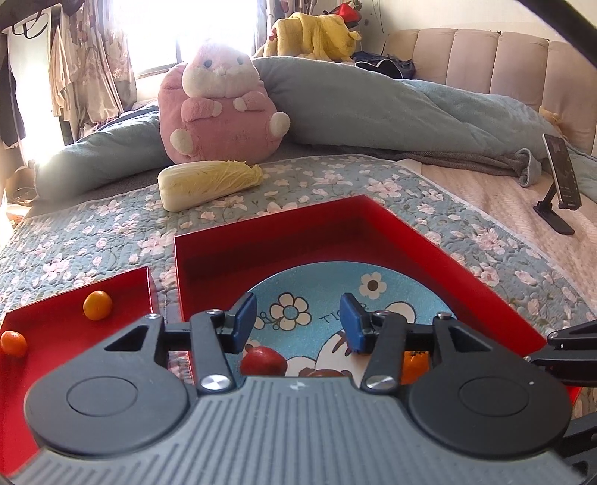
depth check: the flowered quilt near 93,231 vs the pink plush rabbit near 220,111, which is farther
pink plush rabbit
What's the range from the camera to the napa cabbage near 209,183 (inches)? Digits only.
18.8
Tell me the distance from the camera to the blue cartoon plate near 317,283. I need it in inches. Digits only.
10.9
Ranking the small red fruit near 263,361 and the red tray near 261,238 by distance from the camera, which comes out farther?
red tray
